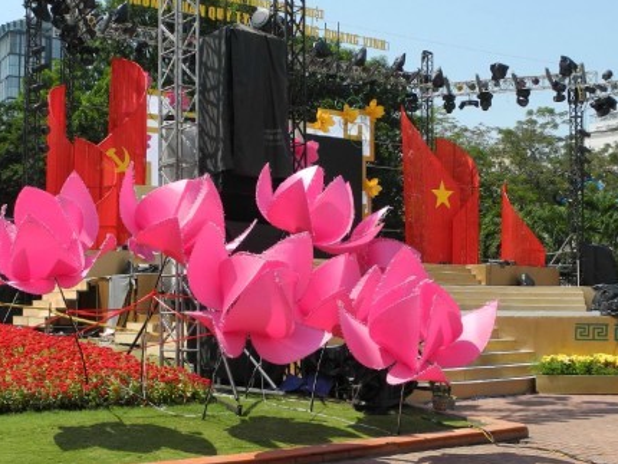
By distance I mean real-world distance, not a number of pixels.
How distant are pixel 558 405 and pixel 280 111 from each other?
6.04 metres

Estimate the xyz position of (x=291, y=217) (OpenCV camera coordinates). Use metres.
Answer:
(-0.20, -0.15, 9.54)

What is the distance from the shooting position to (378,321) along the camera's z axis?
833 centimetres

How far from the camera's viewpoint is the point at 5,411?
900cm

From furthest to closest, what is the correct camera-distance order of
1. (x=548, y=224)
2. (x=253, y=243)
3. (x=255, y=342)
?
(x=548, y=224) → (x=253, y=243) → (x=255, y=342)

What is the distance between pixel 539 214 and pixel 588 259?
12.7m

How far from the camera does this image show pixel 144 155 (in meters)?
23.2

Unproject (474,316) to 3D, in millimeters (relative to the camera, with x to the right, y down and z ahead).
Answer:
(1622, 837, 8845)

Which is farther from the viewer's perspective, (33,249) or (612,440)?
(612,440)

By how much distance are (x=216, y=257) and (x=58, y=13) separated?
56.2 feet

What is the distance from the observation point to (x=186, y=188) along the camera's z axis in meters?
8.94

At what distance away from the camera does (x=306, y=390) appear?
11.4 m

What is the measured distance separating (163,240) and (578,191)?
76.3ft

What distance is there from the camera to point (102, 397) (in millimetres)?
9569

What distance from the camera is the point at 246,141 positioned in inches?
533

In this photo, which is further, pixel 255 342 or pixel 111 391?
pixel 111 391

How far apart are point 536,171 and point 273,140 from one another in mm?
34438

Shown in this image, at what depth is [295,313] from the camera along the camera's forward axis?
27.4ft

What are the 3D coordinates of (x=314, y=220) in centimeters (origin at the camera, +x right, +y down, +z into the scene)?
(5, -12, 958)

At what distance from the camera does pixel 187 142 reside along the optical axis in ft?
47.4

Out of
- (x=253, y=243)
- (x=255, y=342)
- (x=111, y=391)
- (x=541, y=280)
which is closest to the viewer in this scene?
(x=255, y=342)

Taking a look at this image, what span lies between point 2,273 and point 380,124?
36496 millimetres
